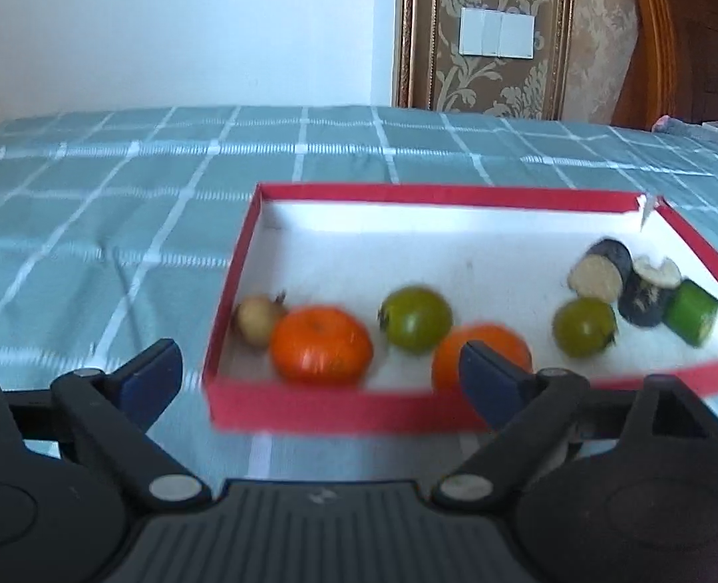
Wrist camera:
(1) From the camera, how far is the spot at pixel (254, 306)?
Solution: about 231 mm
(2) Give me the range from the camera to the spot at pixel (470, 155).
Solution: about 490 mm
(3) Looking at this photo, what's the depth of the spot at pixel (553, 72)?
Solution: about 904 mm
